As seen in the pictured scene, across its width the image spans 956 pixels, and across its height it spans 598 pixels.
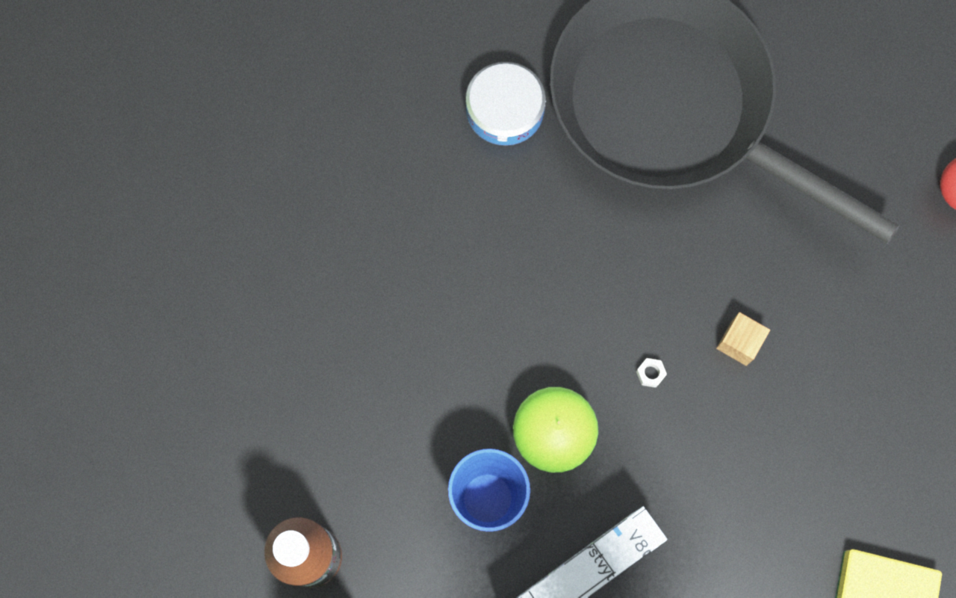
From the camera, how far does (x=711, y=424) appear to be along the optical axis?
1.336 m

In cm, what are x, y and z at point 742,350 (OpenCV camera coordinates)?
(26.9, 5.2, 131.9)

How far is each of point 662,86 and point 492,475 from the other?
463mm

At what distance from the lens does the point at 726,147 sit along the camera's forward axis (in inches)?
55.21

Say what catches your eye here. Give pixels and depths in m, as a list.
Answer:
- can (505, 103): 1.380 m
- pan (677, 98): 1.417 m

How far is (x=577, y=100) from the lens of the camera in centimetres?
141.5

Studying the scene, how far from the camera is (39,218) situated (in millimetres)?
1382

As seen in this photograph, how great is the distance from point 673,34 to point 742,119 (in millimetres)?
123

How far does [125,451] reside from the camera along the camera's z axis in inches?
52.12

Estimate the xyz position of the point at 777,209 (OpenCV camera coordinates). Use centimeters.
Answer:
(32.2, -9.6, 139.2)

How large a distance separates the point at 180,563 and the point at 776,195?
0.730 metres

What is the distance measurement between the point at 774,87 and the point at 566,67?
0.222 m

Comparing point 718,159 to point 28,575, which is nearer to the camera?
point 28,575

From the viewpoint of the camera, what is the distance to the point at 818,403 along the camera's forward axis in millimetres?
1343

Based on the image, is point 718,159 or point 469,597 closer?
point 469,597

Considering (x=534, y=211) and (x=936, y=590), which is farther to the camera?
(x=534, y=211)

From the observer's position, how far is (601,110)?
4.635 ft

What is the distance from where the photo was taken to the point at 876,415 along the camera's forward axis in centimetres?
134.0
